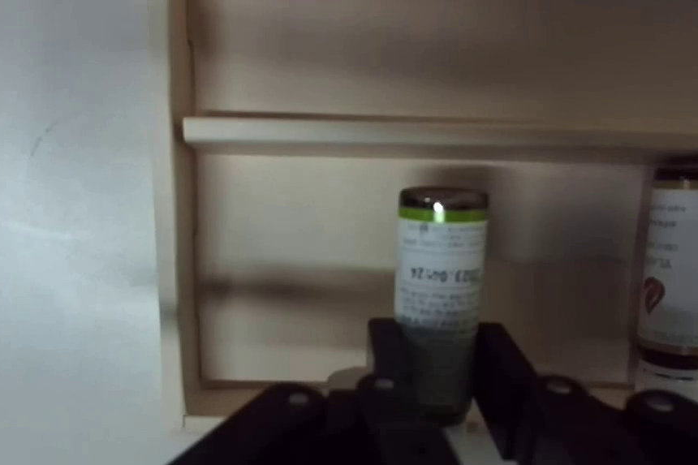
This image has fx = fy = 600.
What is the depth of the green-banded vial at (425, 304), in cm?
16.2
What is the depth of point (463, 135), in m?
0.18
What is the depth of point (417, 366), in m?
0.16
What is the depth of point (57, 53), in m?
0.18
